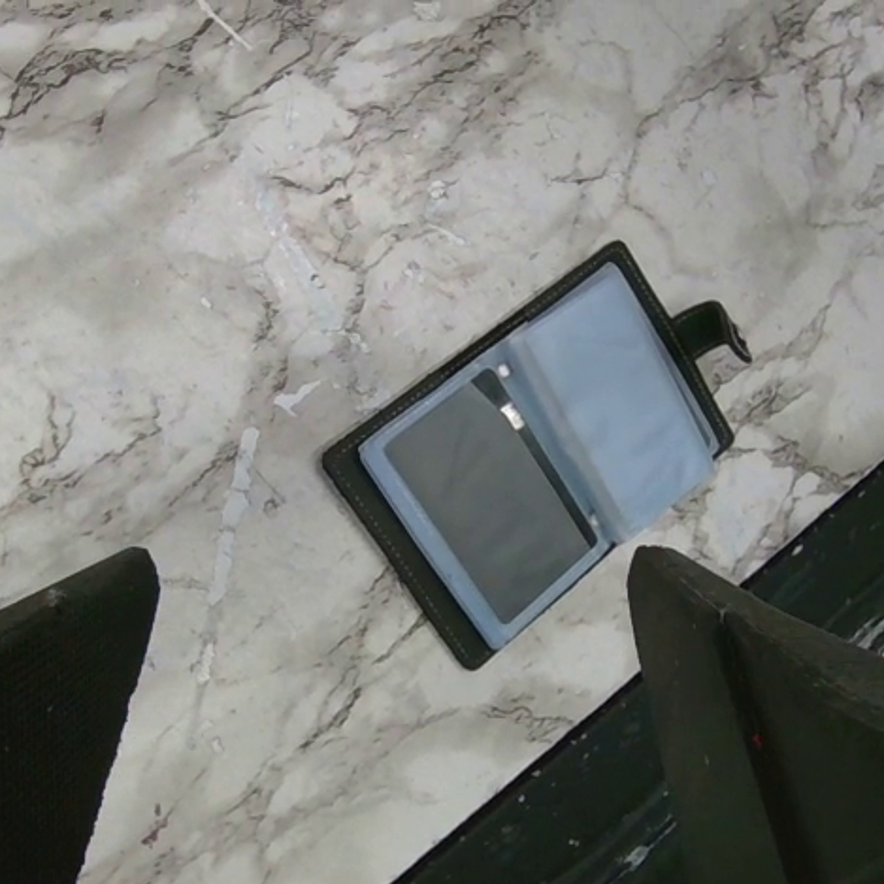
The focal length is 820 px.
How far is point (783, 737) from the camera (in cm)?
8.8
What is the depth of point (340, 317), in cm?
30.0
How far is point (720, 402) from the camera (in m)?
0.36
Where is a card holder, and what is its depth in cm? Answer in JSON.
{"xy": [538, 451], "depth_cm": 31.9}
